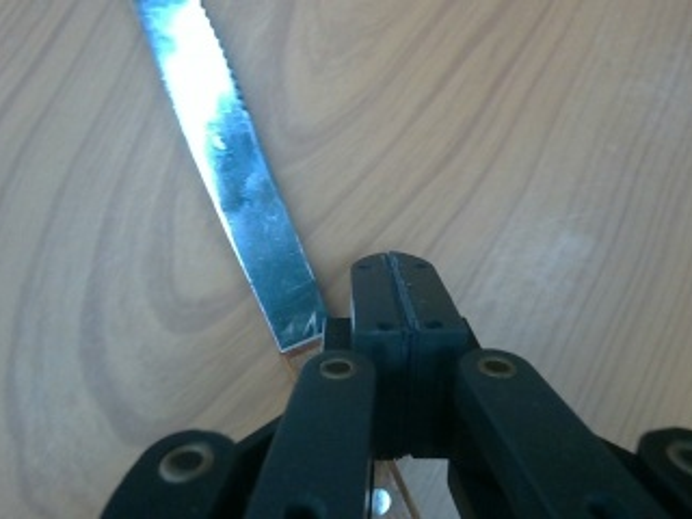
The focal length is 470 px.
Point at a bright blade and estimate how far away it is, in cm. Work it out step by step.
Location: (232, 174)
Endpoints: (204, 180), (262, 155)
Apparent size = √((262 − 204)² + (180 − 155)²) = 63 px
True size ≈ 1.4 cm
Depth = focal length × true size / apparent size = 470 × 1.4 / 63 = 10.4 cm
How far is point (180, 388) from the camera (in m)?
0.107
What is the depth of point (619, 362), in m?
0.121
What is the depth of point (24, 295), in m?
0.104
